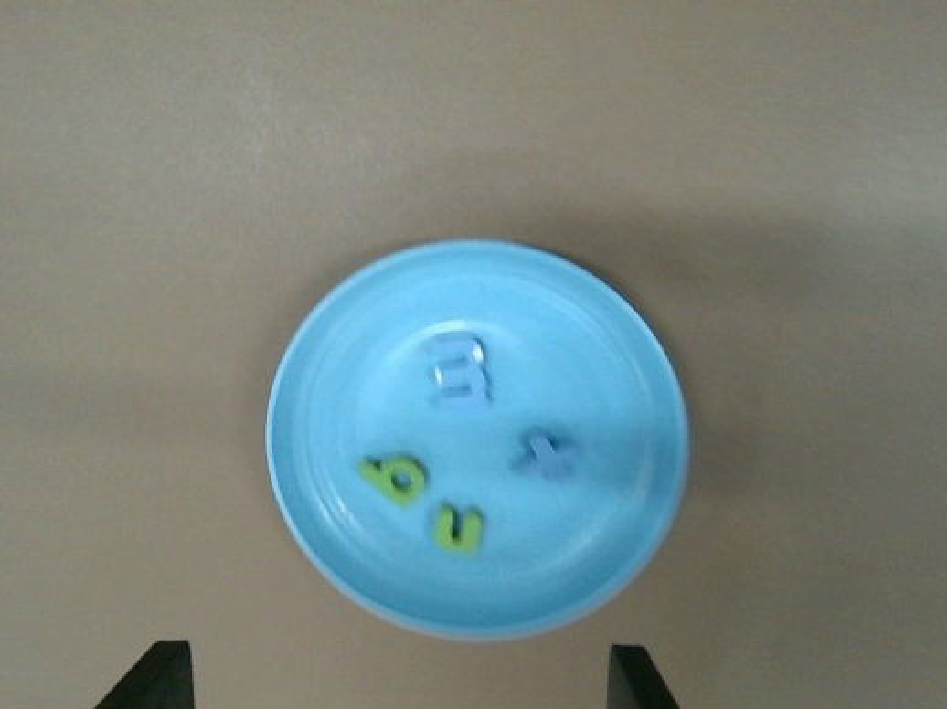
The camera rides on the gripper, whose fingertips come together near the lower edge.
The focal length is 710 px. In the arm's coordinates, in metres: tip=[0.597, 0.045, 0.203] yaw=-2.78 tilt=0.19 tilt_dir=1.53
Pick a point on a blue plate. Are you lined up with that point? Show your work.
Blue plate: pixel (478, 417)
Spot straight below the gripper: (452, 436)
Offset right in the picture: about 0.013 m
Offset up in the picture: about 0.010 m
Picture right, in the arm's axes = (cos(yaw), sin(yaw)) = (cos(-2.78), sin(-2.78)) = (-0.935, -0.354)
Picture up, in the arm's axes = (-sin(yaw), cos(yaw)) = (0.354, -0.935)
Move = offset right * picture right + offset up * picture up = 0.013 * (-0.935, -0.354) + 0.010 * (0.354, -0.935) = (-0.009, -0.014) m
New position = tip + move = (0.597, 0.045) + (-0.009, -0.014) = (0.588, 0.031) m
Length of the move = sqrt((-0.009)^2 + (-0.014)^2) = 0.017 m
Lined up (within 0.02 m)? 0.017 < 0.02, so yes
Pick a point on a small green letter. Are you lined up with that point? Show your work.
Small green letter: pixel (399, 477)
Spot straight below the gripper: (452, 436)
Offset right in the picture: about -0.027 m
Offset up in the picture: about -0.022 m
Picture right, in the arm's axes = (cos(yaw), sin(yaw)) = (cos(-2.78), sin(-2.78)) = (-0.935, -0.354)
Picture up, in the arm's axes = (-sin(yaw), cos(yaw)) = (0.354, -0.935)
Move = offset right * picture right + offset up * picture up = -0.027 * (-0.935, -0.354) + (-0.022) * (0.354, -0.935) = (0.017, 0.030) m
New position = tip + move = (0.597, 0.045) + (0.017, 0.030) = (0.614, 0.075) m
Length of the move = sqrt(0.017^2 + 0.030^2) = 0.034 m
Lined up (within 0.02 m)? 0.034 >= 0.02, so no
